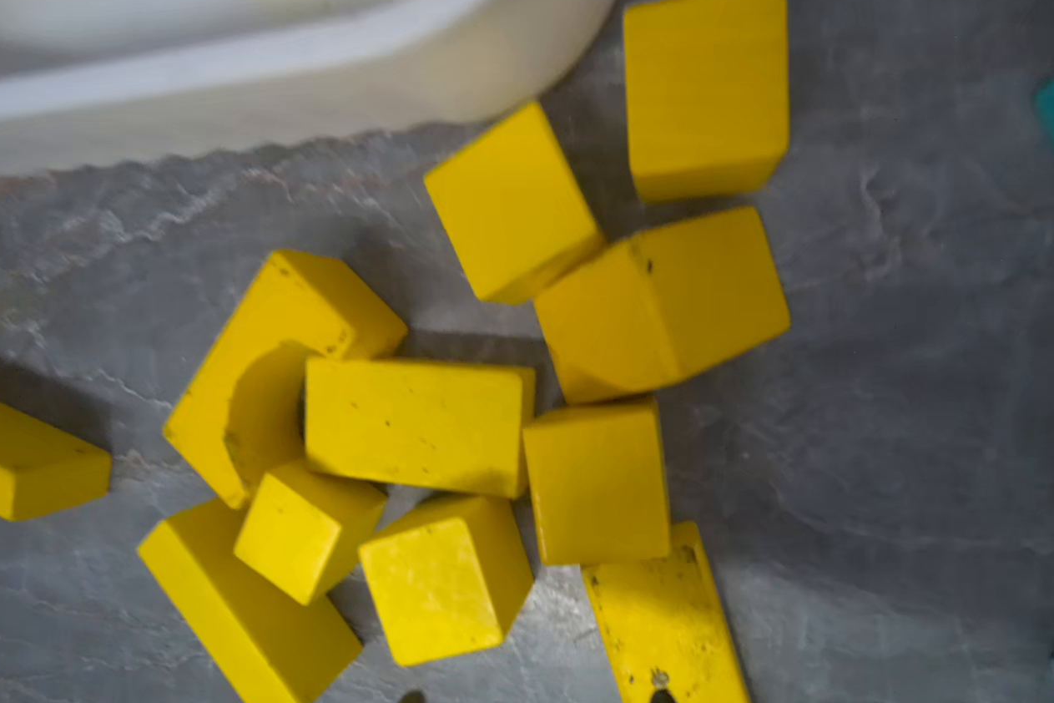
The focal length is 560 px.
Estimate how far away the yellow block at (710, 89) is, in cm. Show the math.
Actual size: about 3.0 cm
Opposite edges: (626, 93), (789, 86)
Size in pixels = sqrt((789 - 626)^2 + (93 - 86)^2) = 163 px
Depth = focal length * actual size / size in pixels = 560 * 3.0 / 163 = 10.3 cm
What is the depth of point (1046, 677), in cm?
13.2
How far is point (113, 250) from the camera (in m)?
0.180
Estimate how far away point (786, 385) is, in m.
0.137
